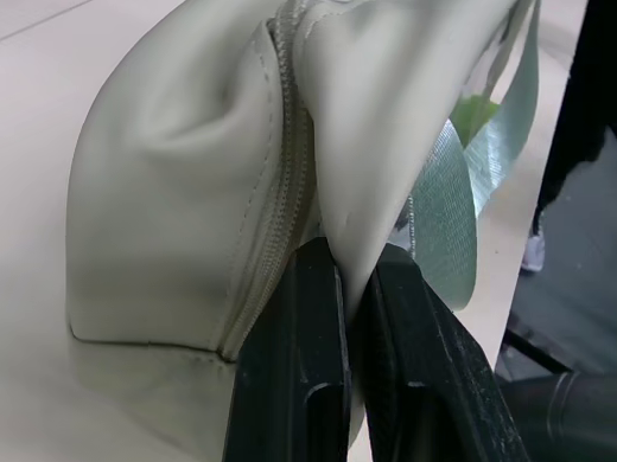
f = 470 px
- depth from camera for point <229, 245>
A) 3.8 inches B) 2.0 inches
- A)
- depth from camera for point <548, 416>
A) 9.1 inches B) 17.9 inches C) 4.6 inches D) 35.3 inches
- B)
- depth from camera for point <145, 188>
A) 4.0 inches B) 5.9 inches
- A)
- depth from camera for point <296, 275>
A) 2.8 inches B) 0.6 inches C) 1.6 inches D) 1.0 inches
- A)
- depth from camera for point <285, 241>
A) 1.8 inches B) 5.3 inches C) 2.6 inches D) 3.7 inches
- D)
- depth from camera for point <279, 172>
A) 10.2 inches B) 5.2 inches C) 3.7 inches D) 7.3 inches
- C)
